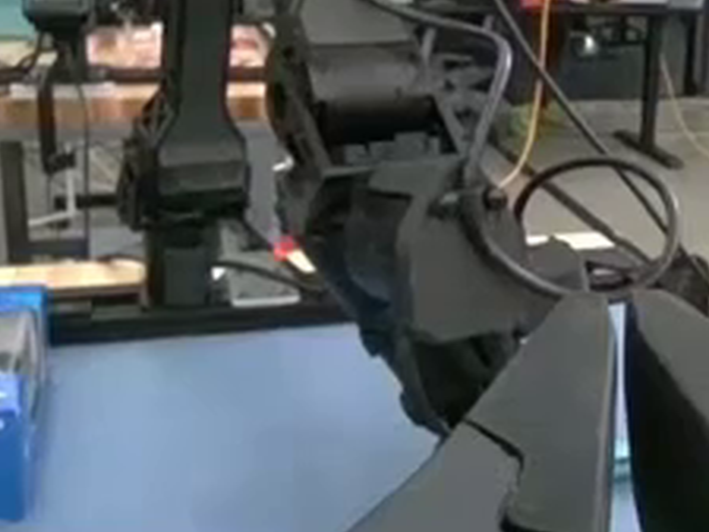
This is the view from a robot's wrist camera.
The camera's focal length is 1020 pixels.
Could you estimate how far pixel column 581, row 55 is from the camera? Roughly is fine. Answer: 4.65m
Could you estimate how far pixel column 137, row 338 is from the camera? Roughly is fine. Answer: 0.79m
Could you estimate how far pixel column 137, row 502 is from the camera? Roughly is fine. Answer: 0.58m
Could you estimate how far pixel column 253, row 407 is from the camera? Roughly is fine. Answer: 0.68m
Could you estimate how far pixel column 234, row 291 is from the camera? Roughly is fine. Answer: 0.82m
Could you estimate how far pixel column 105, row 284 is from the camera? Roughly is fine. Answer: 0.84m
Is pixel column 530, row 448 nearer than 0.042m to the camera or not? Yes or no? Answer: no
